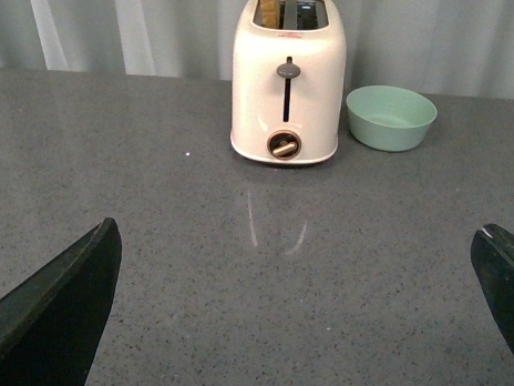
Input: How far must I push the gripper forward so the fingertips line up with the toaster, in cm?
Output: 35.1
